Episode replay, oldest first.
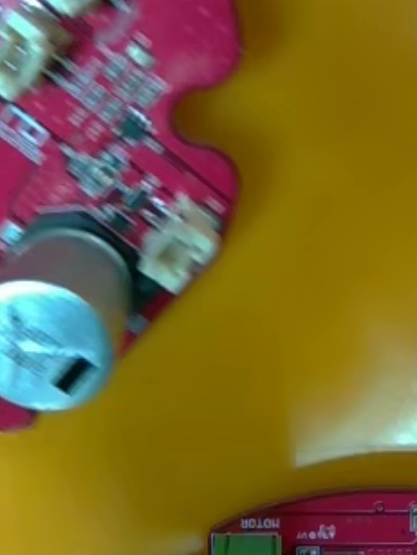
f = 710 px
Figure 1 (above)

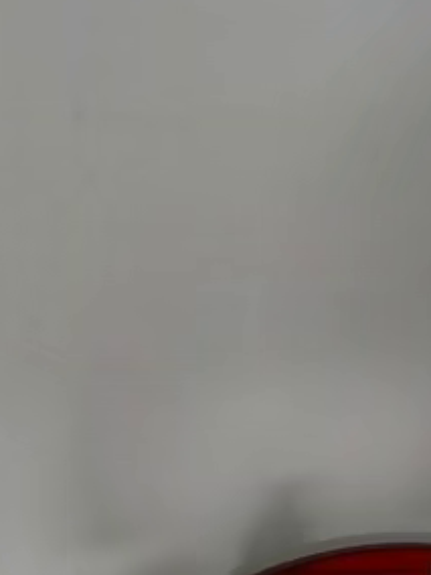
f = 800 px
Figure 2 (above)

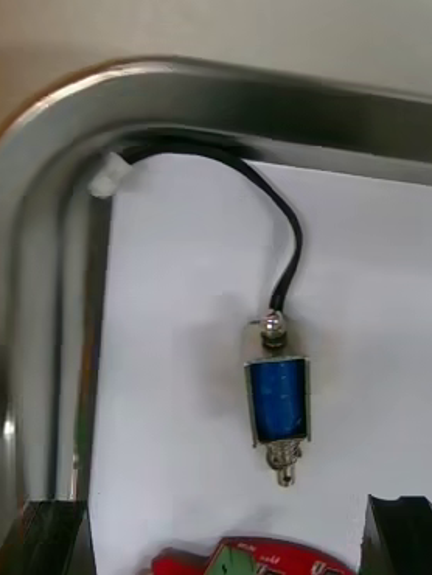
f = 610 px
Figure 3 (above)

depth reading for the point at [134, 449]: 175 millimetres
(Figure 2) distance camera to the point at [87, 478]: 117 millimetres
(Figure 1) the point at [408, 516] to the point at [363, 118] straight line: 62 millimetres
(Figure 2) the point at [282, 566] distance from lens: 121 millimetres
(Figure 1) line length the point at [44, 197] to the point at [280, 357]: 42 millimetres
